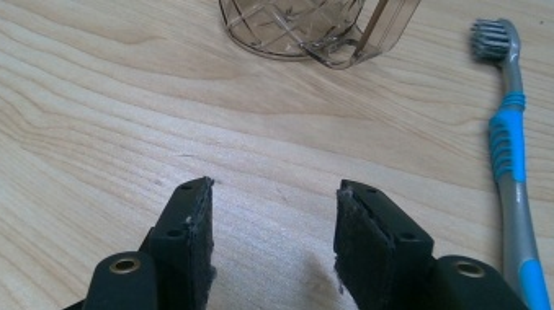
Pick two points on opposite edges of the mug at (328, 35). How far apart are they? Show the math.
Real span ≈ 7.8 cm
Edge pixels: (229, 35), (401, 35)
Span in the image = 401 - 229 = 172 px
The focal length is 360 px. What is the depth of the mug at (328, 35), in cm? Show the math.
Distance from the camera = focal length × real span / span in the image = 360 × 7.8 / 172 = 16.3 cm
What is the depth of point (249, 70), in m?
0.166
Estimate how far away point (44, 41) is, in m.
0.174
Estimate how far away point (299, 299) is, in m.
0.112
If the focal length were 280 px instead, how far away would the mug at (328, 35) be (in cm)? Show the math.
Distance from the camera = focal length × real span / span in the image = 280 × 7.8 / 172 = 12.7 cm
